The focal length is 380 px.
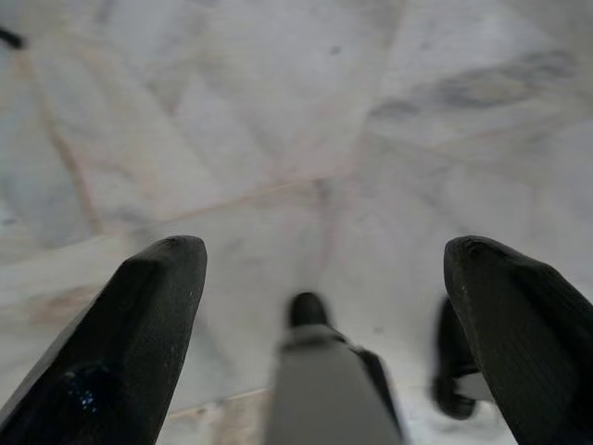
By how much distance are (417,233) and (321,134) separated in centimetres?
23.2

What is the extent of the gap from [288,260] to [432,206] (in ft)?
0.85

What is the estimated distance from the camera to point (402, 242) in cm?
62.3

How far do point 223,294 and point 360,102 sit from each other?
405mm

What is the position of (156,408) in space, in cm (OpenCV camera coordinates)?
(-2.7, 3.5, 7.1)

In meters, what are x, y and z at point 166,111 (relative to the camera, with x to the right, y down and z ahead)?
(-0.241, -0.202, 0.686)

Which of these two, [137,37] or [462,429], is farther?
[137,37]

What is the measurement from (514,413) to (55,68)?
1.00 m

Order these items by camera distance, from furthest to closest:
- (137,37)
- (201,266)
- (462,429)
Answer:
1. (137,37)
2. (462,429)
3. (201,266)

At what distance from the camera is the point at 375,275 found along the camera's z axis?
2.025ft

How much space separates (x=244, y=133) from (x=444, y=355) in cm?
49.1

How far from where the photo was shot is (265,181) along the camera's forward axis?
2.090ft

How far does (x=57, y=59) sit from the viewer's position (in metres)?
0.81

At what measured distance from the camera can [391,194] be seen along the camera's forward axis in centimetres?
63.4

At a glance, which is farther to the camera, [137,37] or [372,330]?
[137,37]

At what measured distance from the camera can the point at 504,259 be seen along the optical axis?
7.7cm

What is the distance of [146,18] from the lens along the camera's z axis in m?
0.80

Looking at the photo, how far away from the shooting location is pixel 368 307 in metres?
0.61

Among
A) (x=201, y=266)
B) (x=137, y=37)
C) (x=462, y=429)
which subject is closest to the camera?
(x=201, y=266)

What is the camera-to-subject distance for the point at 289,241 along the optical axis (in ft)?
2.05

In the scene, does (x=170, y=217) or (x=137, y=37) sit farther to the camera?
(x=137, y=37)

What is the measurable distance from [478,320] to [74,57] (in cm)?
97.0

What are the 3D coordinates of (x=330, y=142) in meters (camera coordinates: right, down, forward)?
(0.055, -0.138, 0.648)
